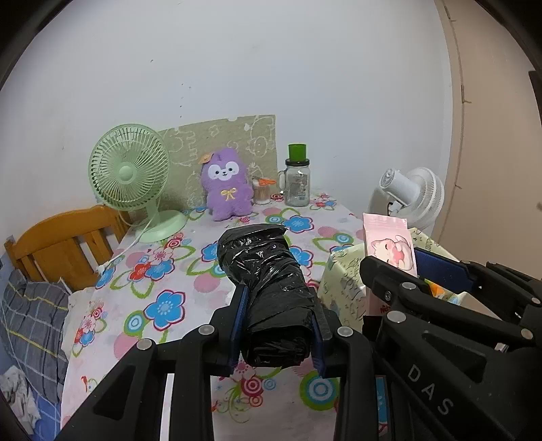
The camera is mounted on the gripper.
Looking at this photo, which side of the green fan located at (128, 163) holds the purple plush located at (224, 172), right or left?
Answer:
right
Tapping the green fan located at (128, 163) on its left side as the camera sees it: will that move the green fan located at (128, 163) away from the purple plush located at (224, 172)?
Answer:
no
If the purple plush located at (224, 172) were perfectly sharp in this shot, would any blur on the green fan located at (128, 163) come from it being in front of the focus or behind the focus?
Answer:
in front of the focus
